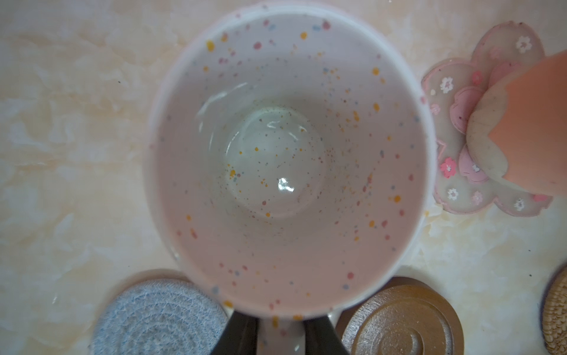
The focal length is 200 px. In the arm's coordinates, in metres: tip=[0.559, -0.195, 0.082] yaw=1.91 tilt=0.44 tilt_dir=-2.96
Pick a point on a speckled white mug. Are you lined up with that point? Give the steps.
Speckled white mug: pixel (288, 160)
Where the gripper would land: (277, 288)
Offset right in the image ~ 0.011 m
Offset up in the image ~ 0.059 m
Image right, in the arm's axes = (cos(yaw), sin(yaw)) = (cos(1.91), sin(1.91)) = (-0.333, 0.943)
Image up, in the arm's axes = (-sin(yaw), cos(yaw)) = (-0.943, -0.333)
Move = offset right * image right + offset up * image up = 0.011 * (-0.333, 0.943) + 0.059 * (-0.943, -0.333) = (-0.059, -0.009) m
Target = tip + move = (0.559, -0.195) + (-0.059, -0.009) = (0.500, -0.204) m
Distance to move = sqrt((-0.059)**2 + (-0.009)**2) = 0.060 m
Lined up (within 0.02 m)? 0.060 >= 0.02, so no
